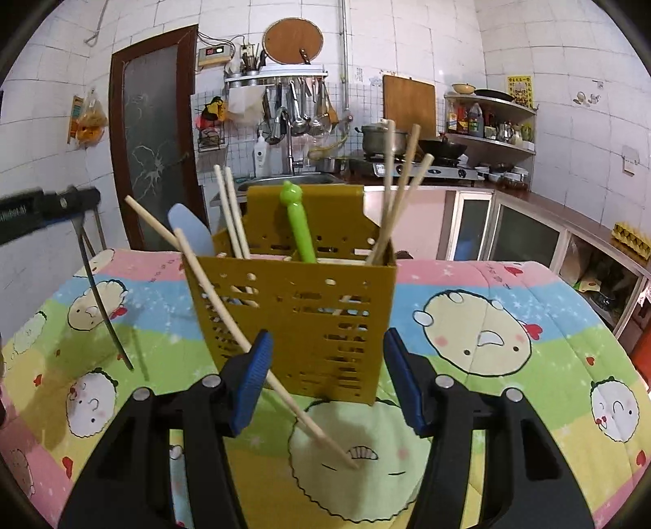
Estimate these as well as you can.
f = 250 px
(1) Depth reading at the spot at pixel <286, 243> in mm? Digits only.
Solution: 227
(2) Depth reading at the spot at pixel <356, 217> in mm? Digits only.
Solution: 207
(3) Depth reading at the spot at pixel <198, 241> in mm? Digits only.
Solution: 180
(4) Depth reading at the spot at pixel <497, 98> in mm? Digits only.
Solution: 1153
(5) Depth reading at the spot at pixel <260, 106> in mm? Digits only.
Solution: 1147
